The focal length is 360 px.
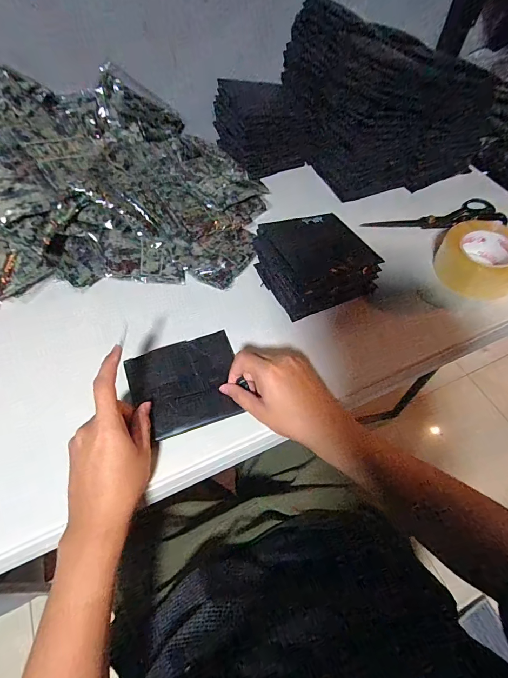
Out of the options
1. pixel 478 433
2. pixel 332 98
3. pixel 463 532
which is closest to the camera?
pixel 463 532

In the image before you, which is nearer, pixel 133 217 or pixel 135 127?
pixel 133 217

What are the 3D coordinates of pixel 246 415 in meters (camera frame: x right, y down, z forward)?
(-0.009, 0.091, 0.425)

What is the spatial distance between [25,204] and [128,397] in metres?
0.305

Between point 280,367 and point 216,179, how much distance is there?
38.9 centimetres

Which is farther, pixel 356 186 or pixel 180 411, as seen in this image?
pixel 356 186

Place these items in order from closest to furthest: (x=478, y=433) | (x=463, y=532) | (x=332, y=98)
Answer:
(x=463, y=532)
(x=332, y=98)
(x=478, y=433)

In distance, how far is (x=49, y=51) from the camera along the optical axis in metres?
0.541

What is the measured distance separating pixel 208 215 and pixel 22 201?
26.1cm

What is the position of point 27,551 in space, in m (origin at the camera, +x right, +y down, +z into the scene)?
(-0.265, 0.249, 0.417)

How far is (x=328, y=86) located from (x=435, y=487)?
634mm

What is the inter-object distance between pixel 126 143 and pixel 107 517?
57.6 centimetres

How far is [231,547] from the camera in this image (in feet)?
1.464

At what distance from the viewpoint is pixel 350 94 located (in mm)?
579

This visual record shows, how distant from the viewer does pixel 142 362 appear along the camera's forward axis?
46.7 centimetres

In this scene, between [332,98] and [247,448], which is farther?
[332,98]

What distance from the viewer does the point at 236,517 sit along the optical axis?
0.486 m

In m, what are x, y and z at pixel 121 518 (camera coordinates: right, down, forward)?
(-0.124, 0.168, 0.333)

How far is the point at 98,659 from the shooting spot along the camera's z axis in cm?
29.7

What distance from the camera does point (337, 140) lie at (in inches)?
24.45

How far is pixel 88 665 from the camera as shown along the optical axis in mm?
291

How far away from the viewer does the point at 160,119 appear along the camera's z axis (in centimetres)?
65.5

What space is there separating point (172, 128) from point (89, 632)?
29.29 inches
